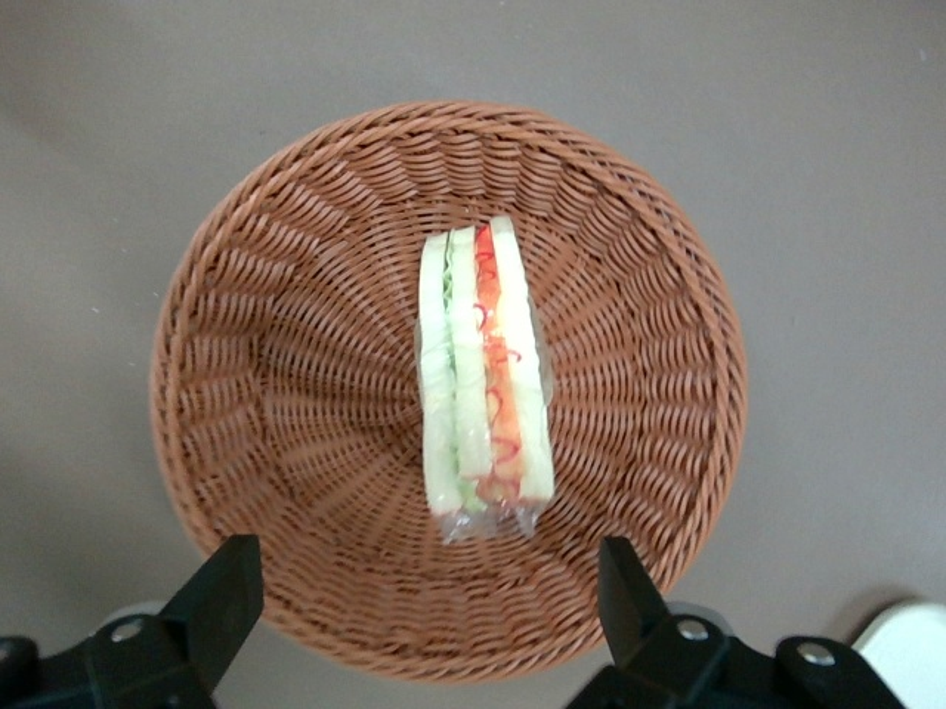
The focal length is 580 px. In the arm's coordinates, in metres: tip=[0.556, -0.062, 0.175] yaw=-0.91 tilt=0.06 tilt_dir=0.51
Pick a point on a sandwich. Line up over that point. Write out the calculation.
Sandwich: pixel (482, 377)
Going straight down, the gripper lands at: (441, 496)
Gap right in the image ≈ 0.016 m
Gap up in the image ≈ 0.041 m
Image right, in the arm's axes = (cos(yaw), sin(yaw)) = (cos(-0.91), sin(-0.91)) = (0.614, -0.790)
Image up, in the arm's axes = (-sin(yaw), cos(yaw)) = (0.790, 0.614)
Move = gap right * image right + gap up * image up = 0.016 * (0.614, -0.790) + 0.041 * (0.790, 0.614) = (0.042, 0.013) m
New position = tip + move = (0.556, -0.062) + (0.042, 0.013) = (0.598, -0.049) m
Length of the move = sqrt(0.042^2 + 0.013^2) = 0.044 m
Lined up to begin with (within 0.02 m)? 0.044 >= 0.02, so no
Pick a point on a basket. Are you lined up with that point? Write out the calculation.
Basket: pixel (281, 368)
Going straight down, the gripper lands at: (441, 496)
Gap right in the image ≈ -0.094 m
Gap up in the image ≈ 0.034 m
Image right, in the arm's axes = (cos(yaw), sin(yaw)) = (cos(-0.91), sin(-0.91)) = (0.614, -0.790)
Image up, in the arm's axes = (-sin(yaw), cos(yaw)) = (0.790, 0.614)
Move = gap right * image right + gap up * image up = -0.094 * (0.614, -0.790) + 0.034 * (0.790, 0.614) = (-0.031, 0.095) m
New position = tip + move = (0.556, -0.062) + (-0.031, 0.095) = (0.525, 0.033) m
Length of the move = sqrt((-0.031)^2 + 0.095^2) = 0.100 m
Lined up (within 0.02 m)? 0.100 >= 0.02, so no
